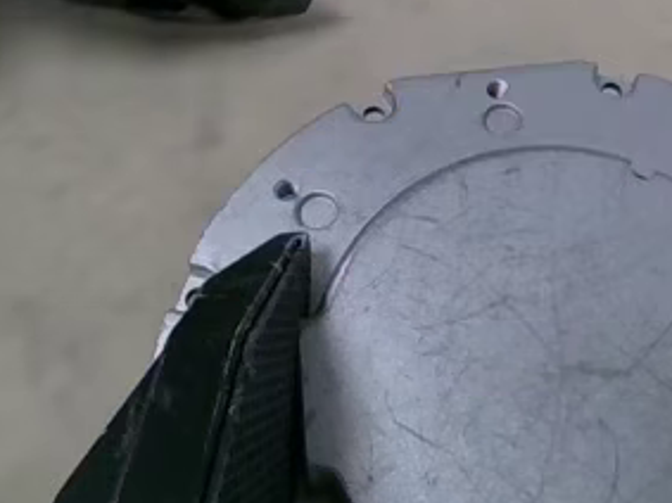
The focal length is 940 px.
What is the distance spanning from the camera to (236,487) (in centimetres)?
7.6

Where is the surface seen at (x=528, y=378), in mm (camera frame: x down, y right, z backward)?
(13, 20, -98)

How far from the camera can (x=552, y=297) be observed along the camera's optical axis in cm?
10.1

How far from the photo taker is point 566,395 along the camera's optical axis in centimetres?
9.6

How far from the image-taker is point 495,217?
0.10 m

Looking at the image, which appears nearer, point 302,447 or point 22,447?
point 302,447

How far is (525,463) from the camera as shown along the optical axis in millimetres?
94

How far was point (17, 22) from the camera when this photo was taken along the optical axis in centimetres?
18.2

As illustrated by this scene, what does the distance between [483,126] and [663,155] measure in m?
0.02

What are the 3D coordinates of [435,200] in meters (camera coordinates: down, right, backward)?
(-0.006, 0.012, -0.107)

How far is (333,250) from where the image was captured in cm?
10.6

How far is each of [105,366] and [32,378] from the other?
1.1cm

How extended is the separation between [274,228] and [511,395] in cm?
3.3

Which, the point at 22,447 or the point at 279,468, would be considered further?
the point at 22,447

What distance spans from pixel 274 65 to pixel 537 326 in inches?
3.56

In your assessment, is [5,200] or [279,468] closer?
[279,468]

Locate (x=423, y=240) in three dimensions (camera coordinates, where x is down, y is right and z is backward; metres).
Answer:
(-0.001, 0.010, -0.105)

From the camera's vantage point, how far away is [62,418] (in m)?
0.14

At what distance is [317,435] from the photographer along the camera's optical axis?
9.8 cm

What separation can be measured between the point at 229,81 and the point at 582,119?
0.08 m

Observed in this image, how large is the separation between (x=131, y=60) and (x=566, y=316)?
10.8 centimetres
